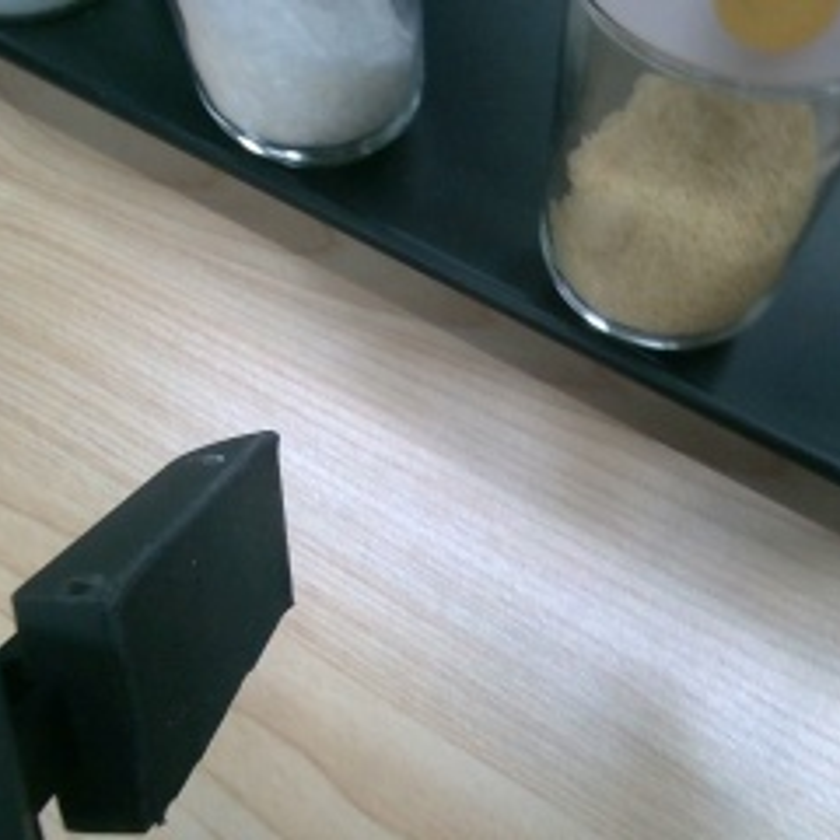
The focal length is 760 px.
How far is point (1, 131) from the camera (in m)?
0.223
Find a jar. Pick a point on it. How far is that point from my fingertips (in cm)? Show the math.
Where the fingertips would meet: at (594, 464), depth ≈ 11.2 cm
Jar: at (306, 64), depth ≈ 17.4 cm
Ahead = object depth - fingertip depth = 17.4 - 11.2 = 6.2 cm
Right of the fingertips ≈ -6.1 cm
Down from the fingertips ≈ -8.8 cm
Total distance = √(ahead² + right² + down²) = √(6.2² + (-6.1)² + (-8.8)²) = 12.4 cm
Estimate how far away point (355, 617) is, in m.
0.166
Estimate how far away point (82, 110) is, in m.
0.228
